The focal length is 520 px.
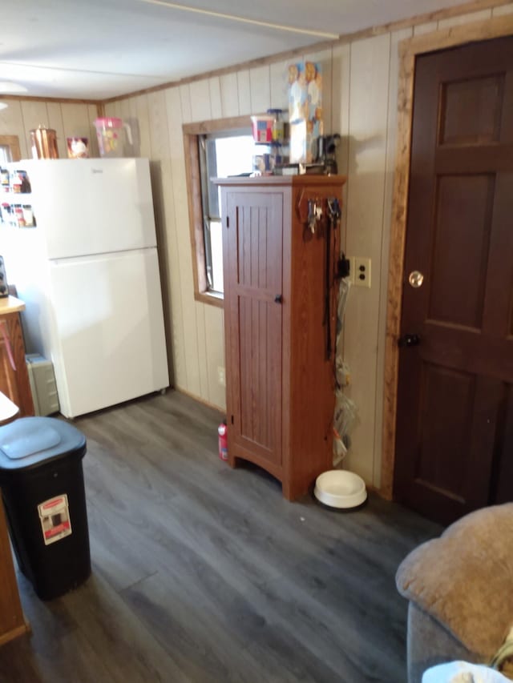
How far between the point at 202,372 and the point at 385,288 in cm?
174

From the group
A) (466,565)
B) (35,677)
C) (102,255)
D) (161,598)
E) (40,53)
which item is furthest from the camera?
(102,255)

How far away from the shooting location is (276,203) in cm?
227

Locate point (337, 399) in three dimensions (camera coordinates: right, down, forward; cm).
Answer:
(42, 31, 274)

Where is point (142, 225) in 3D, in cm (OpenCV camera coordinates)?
(-78, -80, 358)

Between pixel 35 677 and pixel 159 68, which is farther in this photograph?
pixel 159 68

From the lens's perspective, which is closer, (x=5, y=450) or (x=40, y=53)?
(x=5, y=450)

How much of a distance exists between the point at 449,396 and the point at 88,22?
210cm

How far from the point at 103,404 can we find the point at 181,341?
716 millimetres

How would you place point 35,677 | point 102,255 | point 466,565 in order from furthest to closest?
point 102,255
point 35,677
point 466,565

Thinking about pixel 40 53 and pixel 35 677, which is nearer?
pixel 35 677

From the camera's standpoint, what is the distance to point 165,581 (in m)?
2.15

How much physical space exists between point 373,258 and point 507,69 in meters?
0.89

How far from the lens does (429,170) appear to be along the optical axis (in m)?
2.11

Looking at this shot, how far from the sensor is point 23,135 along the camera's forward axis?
143 inches

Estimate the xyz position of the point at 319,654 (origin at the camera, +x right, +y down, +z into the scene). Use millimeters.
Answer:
(218, 1086, 1808)

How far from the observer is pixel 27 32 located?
211cm

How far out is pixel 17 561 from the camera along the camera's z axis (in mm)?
2244

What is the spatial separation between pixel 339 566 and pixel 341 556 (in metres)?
0.06

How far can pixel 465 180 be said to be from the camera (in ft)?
6.63

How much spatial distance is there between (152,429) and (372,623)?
1944 mm

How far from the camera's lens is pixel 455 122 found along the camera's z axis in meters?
2.01

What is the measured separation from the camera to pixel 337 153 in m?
2.47
